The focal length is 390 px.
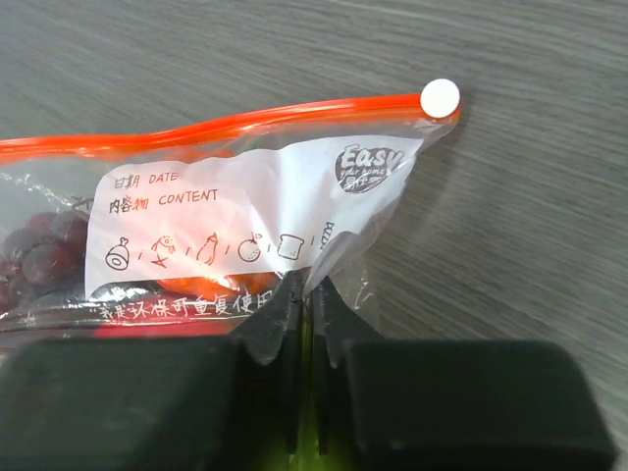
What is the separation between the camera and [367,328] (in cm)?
9.0

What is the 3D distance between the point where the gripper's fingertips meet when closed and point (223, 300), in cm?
3.4

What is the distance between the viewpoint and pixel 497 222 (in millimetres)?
166

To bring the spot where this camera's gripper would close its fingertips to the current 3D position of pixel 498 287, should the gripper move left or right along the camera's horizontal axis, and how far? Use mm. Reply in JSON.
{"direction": "right", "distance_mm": 82}

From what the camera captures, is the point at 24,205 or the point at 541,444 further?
the point at 24,205

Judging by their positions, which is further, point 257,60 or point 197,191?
point 257,60

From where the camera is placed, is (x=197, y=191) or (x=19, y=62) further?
(x=19, y=62)

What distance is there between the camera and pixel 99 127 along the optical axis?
0.985 feet

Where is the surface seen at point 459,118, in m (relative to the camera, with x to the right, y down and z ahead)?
(0.067, -0.054, 0.177)

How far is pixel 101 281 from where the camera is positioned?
0.15 meters

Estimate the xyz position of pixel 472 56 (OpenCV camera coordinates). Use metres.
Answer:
(0.072, -0.082, 0.176)

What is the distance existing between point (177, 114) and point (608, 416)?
27.7 centimetres

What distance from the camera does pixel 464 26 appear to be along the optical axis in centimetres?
17.8

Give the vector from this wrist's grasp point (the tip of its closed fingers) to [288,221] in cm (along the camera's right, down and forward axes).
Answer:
(-0.7, -2.3, -0.3)

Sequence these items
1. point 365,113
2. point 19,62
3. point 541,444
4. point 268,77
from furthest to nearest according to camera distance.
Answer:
point 19,62 → point 268,77 → point 365,113 → point 541,444

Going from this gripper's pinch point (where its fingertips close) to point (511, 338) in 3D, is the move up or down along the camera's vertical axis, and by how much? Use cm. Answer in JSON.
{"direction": "down", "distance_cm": 2.5}

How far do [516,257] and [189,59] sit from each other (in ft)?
0.77

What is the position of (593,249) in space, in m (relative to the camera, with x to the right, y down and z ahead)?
(0.110, 0.006, 0.150)

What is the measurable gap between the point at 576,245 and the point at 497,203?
0.113 ft

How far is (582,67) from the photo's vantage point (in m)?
0.16

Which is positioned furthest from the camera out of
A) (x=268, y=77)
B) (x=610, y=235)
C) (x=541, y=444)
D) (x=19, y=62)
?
(x=19, y=62)

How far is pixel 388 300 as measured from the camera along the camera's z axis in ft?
0.61

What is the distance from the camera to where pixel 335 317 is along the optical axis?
95 millimetres

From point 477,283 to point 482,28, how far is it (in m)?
0.12

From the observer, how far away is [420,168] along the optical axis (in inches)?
7.22

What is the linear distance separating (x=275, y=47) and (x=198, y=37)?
0.216 ft

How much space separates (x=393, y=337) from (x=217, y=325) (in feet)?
0.28
